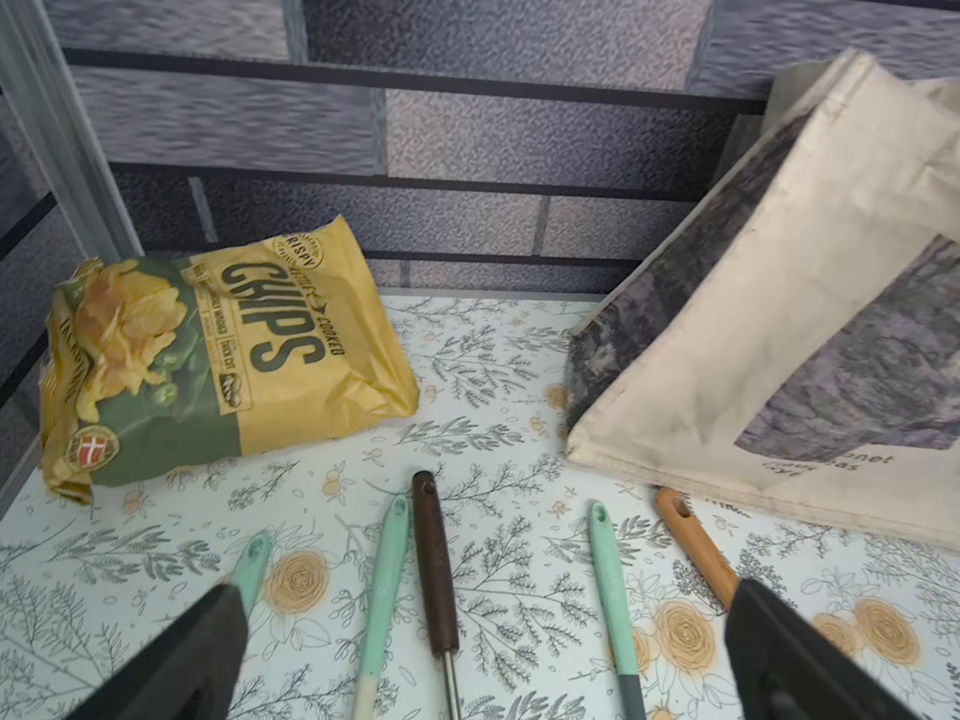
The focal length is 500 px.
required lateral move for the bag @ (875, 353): right
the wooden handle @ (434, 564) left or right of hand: left
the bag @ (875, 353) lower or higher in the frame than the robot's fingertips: higher
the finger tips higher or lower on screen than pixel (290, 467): lower
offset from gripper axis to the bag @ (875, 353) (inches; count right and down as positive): (8.8, 2.0)
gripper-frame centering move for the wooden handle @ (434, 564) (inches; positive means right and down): (-1.1, 7.6)
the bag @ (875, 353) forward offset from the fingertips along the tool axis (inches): 7.1
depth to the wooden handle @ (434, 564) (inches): 12.9
